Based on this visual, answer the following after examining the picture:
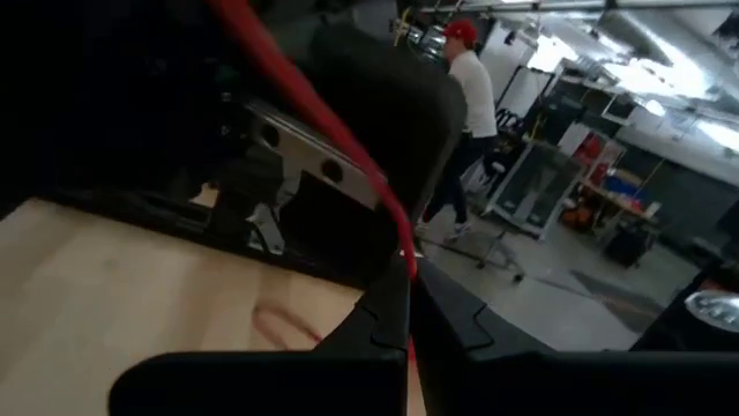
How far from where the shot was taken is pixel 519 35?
445.9cm

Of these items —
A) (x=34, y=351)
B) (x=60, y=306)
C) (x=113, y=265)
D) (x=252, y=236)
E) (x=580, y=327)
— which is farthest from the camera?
(x=580, y=327)

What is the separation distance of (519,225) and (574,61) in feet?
9.686

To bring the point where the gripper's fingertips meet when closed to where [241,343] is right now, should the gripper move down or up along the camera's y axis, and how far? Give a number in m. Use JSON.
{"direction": "down", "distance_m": 0.125}

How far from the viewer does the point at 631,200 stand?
461.3 cm

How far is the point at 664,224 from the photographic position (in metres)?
4.343

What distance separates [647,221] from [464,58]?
361.5 centimetres

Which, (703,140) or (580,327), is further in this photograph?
(703,140)

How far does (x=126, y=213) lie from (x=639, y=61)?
17.876 feet

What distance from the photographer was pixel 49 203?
44.6 centimetres

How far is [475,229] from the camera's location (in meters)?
3.564

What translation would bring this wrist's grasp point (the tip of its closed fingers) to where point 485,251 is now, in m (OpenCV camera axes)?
(0.954, 0.341, 3.099)

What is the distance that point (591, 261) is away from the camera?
4.482 m

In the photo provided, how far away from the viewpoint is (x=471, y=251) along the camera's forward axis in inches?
121.17

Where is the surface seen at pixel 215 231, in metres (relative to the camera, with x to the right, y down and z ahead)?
(-0.216, 0.031, 0.512)

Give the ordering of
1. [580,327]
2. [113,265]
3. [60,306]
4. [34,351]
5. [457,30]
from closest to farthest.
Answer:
[34,351] < [60,306] < [113,265] < [457,30] < [580,327]

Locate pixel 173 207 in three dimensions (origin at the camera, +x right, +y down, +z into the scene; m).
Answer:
(-0.276, -0.003, 0.515)

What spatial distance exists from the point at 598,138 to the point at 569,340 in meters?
3.380

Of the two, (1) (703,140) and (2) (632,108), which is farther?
(2) (632,108)

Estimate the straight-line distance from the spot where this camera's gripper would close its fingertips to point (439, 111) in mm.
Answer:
49

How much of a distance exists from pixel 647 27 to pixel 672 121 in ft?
4.288

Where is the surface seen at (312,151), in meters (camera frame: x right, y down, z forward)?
(-0.016, -0.015, 0.100)

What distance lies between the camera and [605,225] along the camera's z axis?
4812 mm

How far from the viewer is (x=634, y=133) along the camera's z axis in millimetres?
4677

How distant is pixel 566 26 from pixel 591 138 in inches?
57.33

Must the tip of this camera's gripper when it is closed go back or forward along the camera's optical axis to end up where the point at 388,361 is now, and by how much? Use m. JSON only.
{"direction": "back", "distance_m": 0.075}

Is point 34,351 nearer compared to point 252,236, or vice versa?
point 34,351
